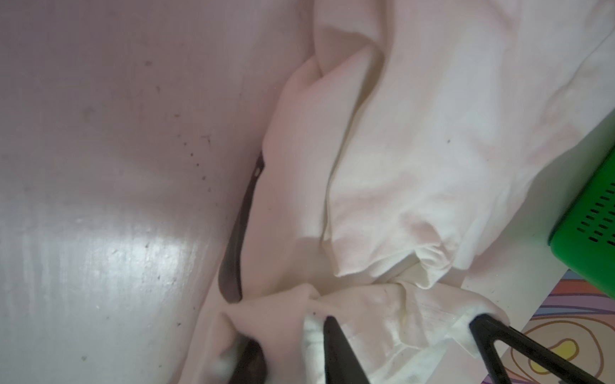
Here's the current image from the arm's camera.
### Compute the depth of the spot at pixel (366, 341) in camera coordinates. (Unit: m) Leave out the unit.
0.133

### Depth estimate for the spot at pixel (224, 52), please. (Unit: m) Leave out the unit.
0.076

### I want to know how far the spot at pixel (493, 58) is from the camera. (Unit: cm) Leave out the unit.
10.4

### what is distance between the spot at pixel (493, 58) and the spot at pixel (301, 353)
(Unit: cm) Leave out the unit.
13.1

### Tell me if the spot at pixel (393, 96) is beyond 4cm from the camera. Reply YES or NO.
YES

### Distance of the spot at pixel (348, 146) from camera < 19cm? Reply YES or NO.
YES

